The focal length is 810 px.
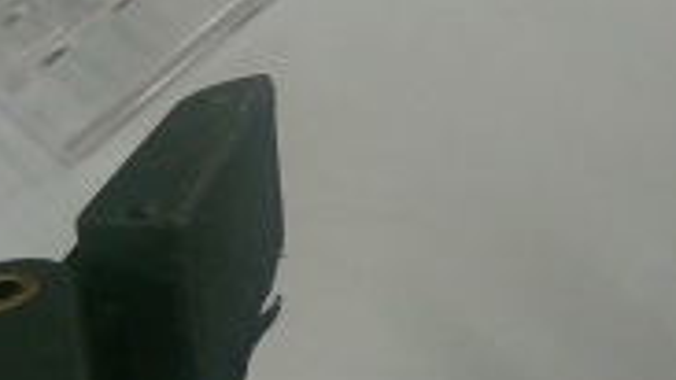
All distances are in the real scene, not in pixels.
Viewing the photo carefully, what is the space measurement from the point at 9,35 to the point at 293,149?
0.259ft

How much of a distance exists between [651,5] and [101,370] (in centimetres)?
19.1

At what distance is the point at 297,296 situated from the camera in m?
0.194

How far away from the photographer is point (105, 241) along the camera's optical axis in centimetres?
7.5

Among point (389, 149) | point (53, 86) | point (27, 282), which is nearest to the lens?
point (27, 282)

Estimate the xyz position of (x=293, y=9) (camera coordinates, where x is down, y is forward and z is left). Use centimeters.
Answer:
(-5.6, 24.7, 1.3)

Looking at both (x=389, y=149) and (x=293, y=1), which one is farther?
(x=293, y=1)

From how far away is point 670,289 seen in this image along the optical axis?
0.171m

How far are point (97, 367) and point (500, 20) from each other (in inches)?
7.05

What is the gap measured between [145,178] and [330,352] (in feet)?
0.365

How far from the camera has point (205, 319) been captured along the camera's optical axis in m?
0.078

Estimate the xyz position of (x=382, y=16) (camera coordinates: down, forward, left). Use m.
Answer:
(-0.052, 0.236, -0.014)

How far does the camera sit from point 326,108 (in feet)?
0.730

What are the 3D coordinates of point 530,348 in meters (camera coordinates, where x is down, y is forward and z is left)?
(0.034, 0.173, -0.042)

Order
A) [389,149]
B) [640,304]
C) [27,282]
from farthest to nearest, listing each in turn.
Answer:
[389,149] → [640,304] → [27,282]

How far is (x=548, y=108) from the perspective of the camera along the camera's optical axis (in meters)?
0.204

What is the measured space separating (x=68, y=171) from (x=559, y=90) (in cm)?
13.5

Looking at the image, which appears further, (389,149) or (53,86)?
(53,86)

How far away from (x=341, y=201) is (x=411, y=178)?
1.9 cm

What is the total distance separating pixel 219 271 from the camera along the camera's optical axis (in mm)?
83

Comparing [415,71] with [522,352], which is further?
[415,71]

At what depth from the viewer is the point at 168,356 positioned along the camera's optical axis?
7.7 cm

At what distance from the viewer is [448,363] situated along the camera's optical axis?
0.577 ft
